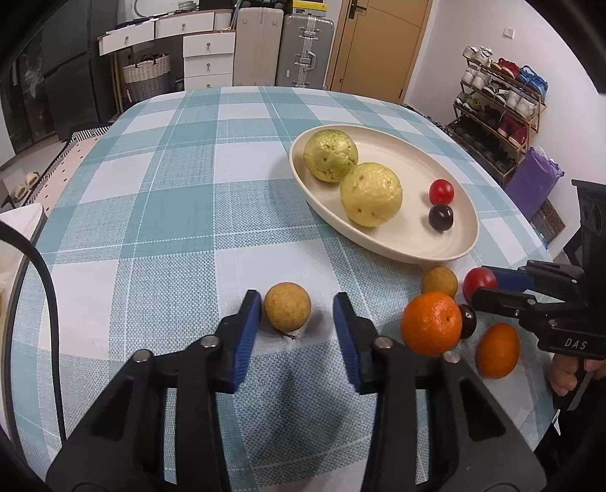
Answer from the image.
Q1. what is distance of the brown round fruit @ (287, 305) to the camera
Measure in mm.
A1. That's 123 mm.

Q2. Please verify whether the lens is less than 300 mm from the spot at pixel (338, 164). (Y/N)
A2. Y

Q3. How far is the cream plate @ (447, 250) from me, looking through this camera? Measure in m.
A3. Around 0.193 m.

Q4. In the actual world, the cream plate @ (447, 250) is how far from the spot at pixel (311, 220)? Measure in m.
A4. About 0.137 m, straight-line.

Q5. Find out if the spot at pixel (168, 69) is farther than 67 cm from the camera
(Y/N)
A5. Y

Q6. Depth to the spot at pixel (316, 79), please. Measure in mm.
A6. Estimated at 1448 mm.

